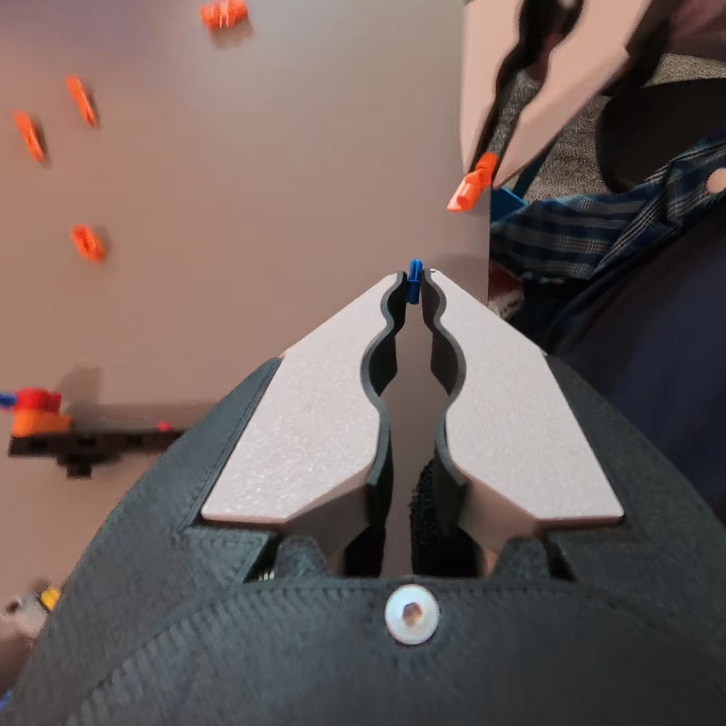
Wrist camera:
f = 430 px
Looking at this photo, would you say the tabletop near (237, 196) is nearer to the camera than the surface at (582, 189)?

Yes

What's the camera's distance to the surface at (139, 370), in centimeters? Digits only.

20.2

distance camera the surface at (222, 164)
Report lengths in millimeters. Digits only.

222

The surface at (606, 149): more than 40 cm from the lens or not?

No

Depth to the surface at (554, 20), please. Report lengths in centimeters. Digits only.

16.2

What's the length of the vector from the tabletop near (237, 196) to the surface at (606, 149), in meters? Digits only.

0.205

